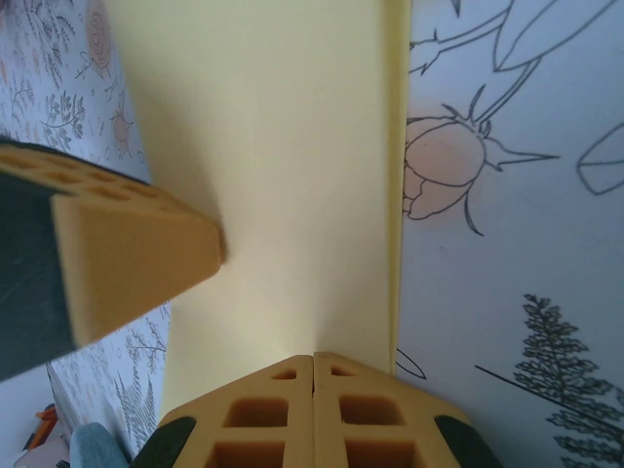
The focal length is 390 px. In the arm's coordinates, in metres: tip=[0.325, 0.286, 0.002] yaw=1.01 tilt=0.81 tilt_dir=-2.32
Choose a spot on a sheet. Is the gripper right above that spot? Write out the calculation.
Sheet: pixel (292, 146)
Where the gripper would land: (320, 370)
Gap right in the picture ≈ -0.009 m
Gap up in the picture ≈ 0.054 m
Picture right, in the arm's axes = (cos(yaw), sin(yaw)) = (cos(1.01), sin(1.01)) = (0.532, 0.847)
Picture up, in the arm's axes = (-sin(yaw), cos(yaw)) = (-0.847, 0.532)
Move = gap right × picture right + gap up × picture up = -0.009 × (0.532, 0.847) + 0.054 × (-0.847, 0.532) = (-0.051, 0.021) m
New position = tip + move = (0.325, 0.286) + (-0.051, 0.021) = (0.274, 0.307) m
Distance to move = √((-0.051)² + 0.021²) = 0.055 m
Lined up (within 0.02 m)? 0.055 ≥ 0.02, so no
